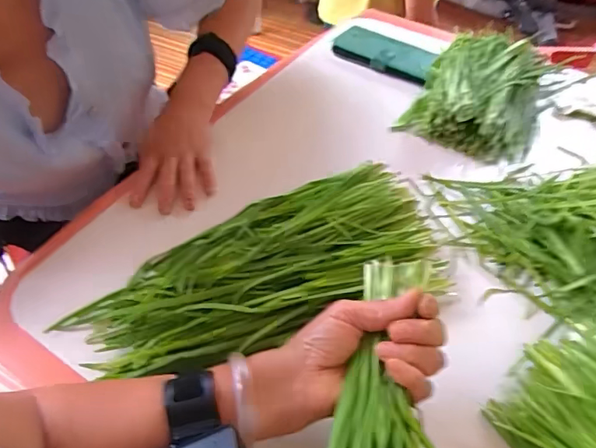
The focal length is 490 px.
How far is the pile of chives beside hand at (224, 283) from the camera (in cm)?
45.4
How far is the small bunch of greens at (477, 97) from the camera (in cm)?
63.5
